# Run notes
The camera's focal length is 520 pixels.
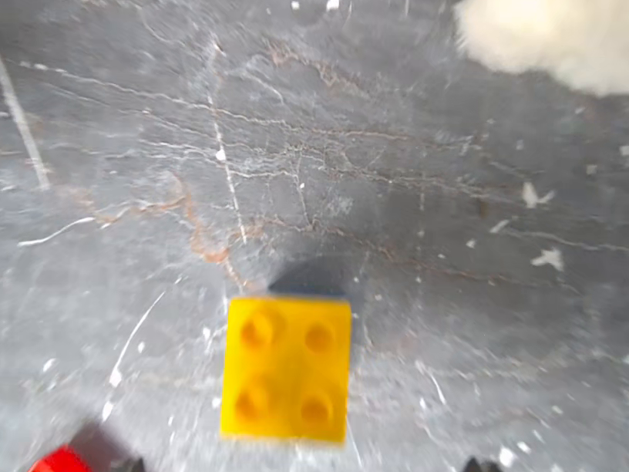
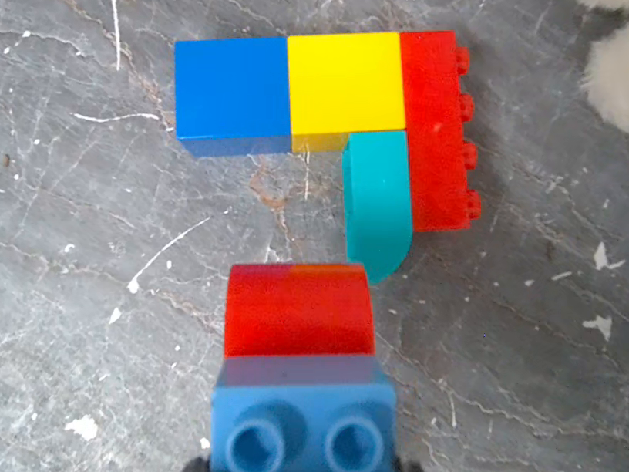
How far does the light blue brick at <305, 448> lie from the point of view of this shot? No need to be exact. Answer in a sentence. The camera is separated from the light blue brick at <305, 448> by 81 mm.
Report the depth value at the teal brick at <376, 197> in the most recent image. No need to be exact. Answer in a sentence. The camera is separated from the teal brick at <376, 197> in the most recent image by 168 mm.
